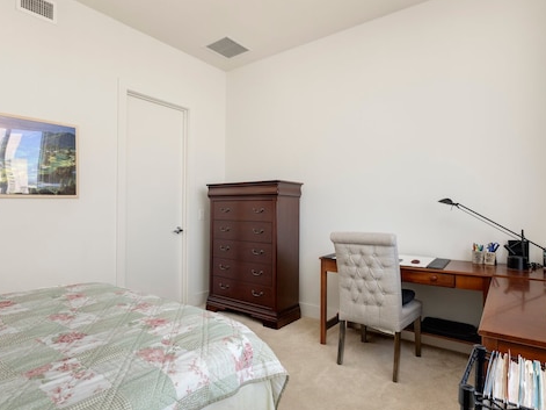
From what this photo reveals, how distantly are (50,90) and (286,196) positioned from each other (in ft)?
7.60

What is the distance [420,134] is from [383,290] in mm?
1502

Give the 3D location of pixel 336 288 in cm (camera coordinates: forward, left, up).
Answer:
(361, -64, -86)

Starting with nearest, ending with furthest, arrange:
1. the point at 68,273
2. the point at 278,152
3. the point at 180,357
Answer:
the point at 180,357
the point at 68,273
the point at 278,152

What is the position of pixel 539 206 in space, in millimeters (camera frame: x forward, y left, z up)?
(2735, -1947, -10)

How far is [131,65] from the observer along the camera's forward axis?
3.38 metres

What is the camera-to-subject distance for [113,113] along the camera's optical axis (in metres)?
3.21

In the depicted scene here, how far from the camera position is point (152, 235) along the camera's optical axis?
366 cm

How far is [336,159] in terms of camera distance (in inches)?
143

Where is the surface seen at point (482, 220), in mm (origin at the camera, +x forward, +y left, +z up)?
(2921, -1657, -122)

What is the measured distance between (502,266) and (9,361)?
304 cm

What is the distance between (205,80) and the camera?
13.8 ft

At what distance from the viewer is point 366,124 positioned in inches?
137

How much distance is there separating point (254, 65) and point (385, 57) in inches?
62.2

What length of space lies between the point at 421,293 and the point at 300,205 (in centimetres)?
144

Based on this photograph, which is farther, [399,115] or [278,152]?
[278,152]

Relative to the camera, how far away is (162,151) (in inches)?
149

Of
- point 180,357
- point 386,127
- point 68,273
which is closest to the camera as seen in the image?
point 180,357

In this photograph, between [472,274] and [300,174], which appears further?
[300,174]

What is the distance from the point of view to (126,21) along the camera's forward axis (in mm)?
3262

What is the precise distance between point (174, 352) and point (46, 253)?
2121 mm

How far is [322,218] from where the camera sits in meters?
3.71

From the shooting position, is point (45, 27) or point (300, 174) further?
point (300, 174)
